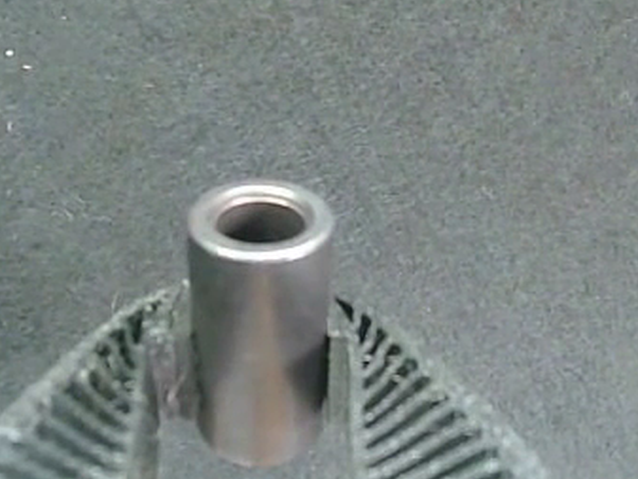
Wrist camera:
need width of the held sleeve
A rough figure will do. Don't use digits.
eighteen millimetres

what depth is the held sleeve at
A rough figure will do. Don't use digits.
one hundred nine millimetres

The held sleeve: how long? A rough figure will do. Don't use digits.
forty-one millimetres

